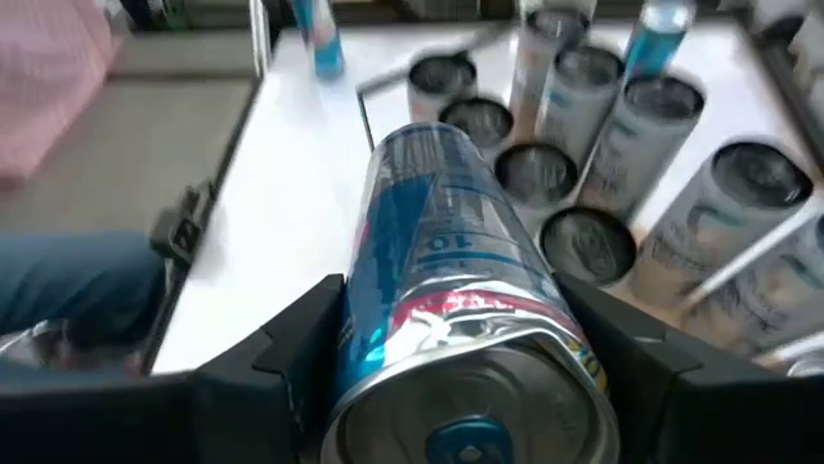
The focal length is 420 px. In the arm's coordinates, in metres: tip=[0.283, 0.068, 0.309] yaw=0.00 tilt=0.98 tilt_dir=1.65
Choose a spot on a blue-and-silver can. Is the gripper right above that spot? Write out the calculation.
Blue-and-silver can: pixel (473, 380)
Where the gripper would land: (450, 301)
Error right in the image ≈ 0.003 m
Error up in the image ≈ -0.029 m
Image right, in the arm's axes = (cos(yaw), sin(yaw)) = (cos(0.00), sin(0.00)) = (1.000, 0.000)
Image up, in the arm's axes = (-sin(yaw), cos(yaw)) = (0.000, 1.000)
Move = error right × image right + error up × image up = 0.003 × (1.000, 0.000) + (-0.029) × (0.000, 1.000) = (0.003, -0.029) m
Target = tip + move = (0.283, 0.068) + (0.003, -0.029) = (0.286, 0.039) m
Length of the move = √(0.003² + (-0.029)²) = 0.029 m
Lined up (within 0.02 m)? 0.029 ≥ 0.02, so no
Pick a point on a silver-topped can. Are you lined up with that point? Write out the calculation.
Silver-topped can: pixel (659, 105)
Where the gripper would land: (450, 301)
Error right in the image ≈ 0.156 m
Error up in the image ≈ 0.197 m
Image right, in the arm's axes = (cos(yaw), sin(yaw)) = (cos(0.00), sin(0.00)) = (1.000, 0.000)
Image up, in the arm's axes = (-sin(yaw), cos(yaw)) = (0.000, 1.000)
Move = error right × image right + error up × image up = 0.156 × (1.000, 0.000) + 0.197 × (0.000, 1.000) = (0.156, 0.197) m
Target = tip + move = (0.283, 0.068) + (0.156, 0.197) = (0.439, 0.265) m
Length of the move = √(0.156² + 0.197²) = 0.251 m
Lined up (within 0.02 m)? 0.251 ≥ 0.02, so no
